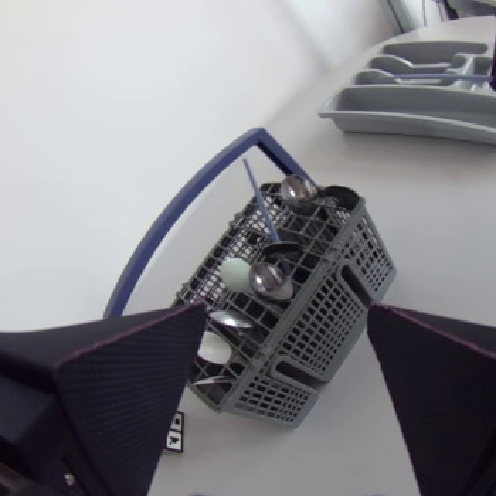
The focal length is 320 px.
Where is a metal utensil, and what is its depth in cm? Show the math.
Pixel: (269, 284)
Edge pixels: (252, 265), (287, 299)
Size in the image = √((287 - 252)² + (299 - 265)²) = 49 px
True size ≈ 3.6 cm
Depth = focal length × true size / size in the image = 320 × 3.6 / 49 = 23.5 cm
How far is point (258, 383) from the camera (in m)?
0.237
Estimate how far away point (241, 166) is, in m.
0.727
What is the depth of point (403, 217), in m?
0.387
